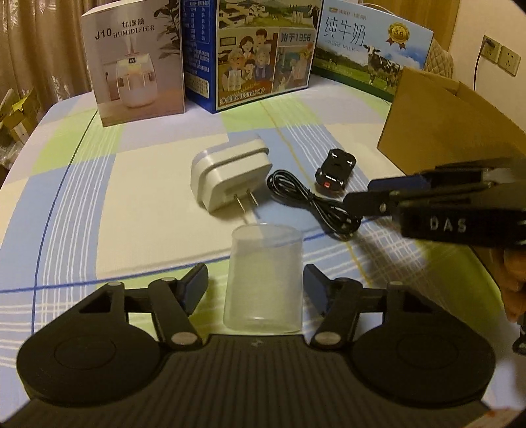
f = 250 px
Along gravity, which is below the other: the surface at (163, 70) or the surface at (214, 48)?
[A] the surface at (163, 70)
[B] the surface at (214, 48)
[A] the surface at (163, 70)

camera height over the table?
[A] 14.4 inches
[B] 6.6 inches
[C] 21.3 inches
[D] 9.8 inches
[B] 6.6 inches

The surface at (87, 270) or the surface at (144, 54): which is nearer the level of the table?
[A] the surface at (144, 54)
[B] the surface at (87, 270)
[B] the surface at (87, 270)

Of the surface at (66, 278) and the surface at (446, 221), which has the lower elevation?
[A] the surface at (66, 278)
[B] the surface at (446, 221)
[A] the surface at (66, 278)

